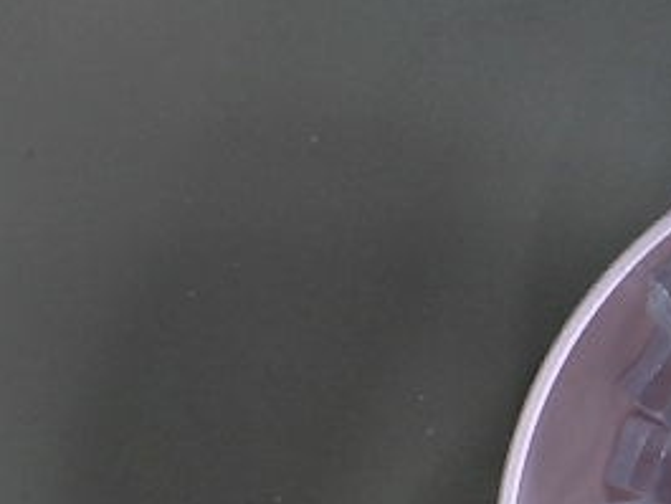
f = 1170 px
> What distance is the spot at pixel [249, 211] from the camera at? No need to be exact. Reply in plain English.
35 centimetres from the camera.
> Quick one: depth of the spot at pixel [69, 211]? No need to be exact. Reply in plain English.
Close to 35 centimetres.
> Is the spot at pixel [436, 143] less than 14 centimetres out from the lens? Answer yes or no.
No.
> Could you work out the distance between the spot at pixel [69, 211] and the spot at pixel [13, 429]? No need to be exact. Reply in plain English.
Roughly 7 centimetres.
